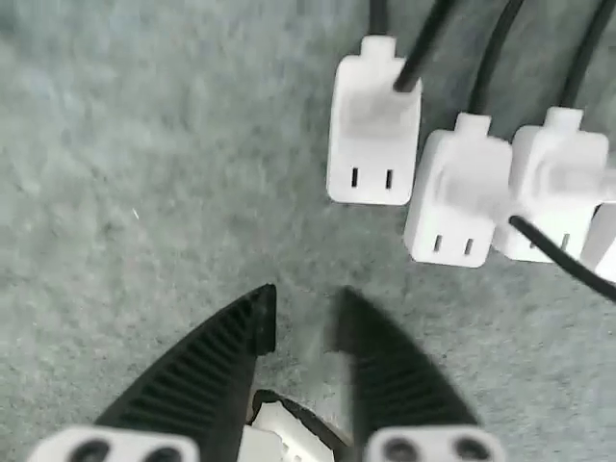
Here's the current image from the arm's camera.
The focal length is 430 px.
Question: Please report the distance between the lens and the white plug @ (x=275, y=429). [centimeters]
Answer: 22.0 cm.

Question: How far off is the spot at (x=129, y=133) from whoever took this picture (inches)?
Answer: 6.7 in.

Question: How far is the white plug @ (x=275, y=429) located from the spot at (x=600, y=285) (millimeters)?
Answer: 171 mm.

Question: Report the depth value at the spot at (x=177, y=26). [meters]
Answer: 0.155 m.

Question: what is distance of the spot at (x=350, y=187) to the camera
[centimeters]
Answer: 15.2 cm.

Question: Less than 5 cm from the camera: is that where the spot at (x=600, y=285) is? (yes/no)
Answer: No.

